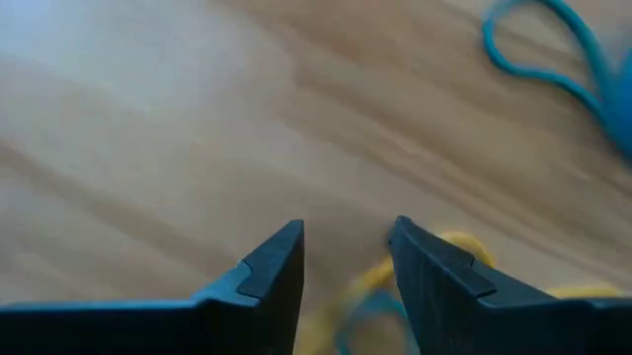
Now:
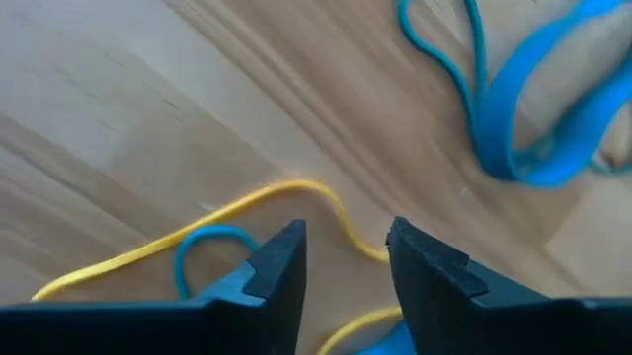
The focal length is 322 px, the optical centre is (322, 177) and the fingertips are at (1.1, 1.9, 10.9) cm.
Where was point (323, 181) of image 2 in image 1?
[461, 230]
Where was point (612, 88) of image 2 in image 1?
out of view
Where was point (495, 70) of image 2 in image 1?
[618, 64]
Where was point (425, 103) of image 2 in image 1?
[547, 128]
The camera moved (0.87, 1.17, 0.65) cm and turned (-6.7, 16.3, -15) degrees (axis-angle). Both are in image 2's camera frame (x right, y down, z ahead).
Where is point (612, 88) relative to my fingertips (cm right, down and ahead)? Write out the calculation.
Same point in image 1: out of view, so can't triangulate
Depth ≈ 11.4 cm
Right of the camera = (x − centre x) × depth ÷ focal length = (612 − 322) × 11.4 ÷ 322 = 10.3 cm
Down from the camera = (y − centre y) × depth ÷ focal length = (88 − 177) × 11.4 ÷ 322 = -3.2 cm
From the fingertips = (right, down, depth) − fingertips = (10.3, -3.2, 11.4) − (1.1, 1.9, 10.9) = (9.2, -5.1, 0.5) cm
Would the fingertips close on that exact spot? no
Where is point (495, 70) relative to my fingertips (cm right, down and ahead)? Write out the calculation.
Same point in image 1: (618, 64)
Lens distortion: small
Corrected for the turn = (618, 64) rotated by (6.7, -16.3, 15) degrees = (507, 105)
Parallax in y = 105 − 70 = 35 px
Pixels from centre = 105 − 177 = -72 px
Depth = (focal length × move down − pixels from centre × move ahead) ÷ parallax = (322 × 1.17 − (-72) × 0.65) ÷ 35 = (376.74 − (-46.8)) ÷ 35 = 423.54 ÷ 35 = 12.1 cm
Right of the camera = (x − centre x) × depth ÷ focal length = (495 − 322) × 12.1 ÷ 322 = 6.5 cm
Down from the camera = (y − centre y) × depth ÷ focal length = (70 − 177) × 12.1 ÷ 322 = -4.0 cm
From the fingertips = (right, down, depth) − fingertips = (6.5, -4.0, 12.1) − (1.1, 1.9, 10.9) = (5.4, -5.9, 1.2) cm
Would the fingertips close on that exact spot? no
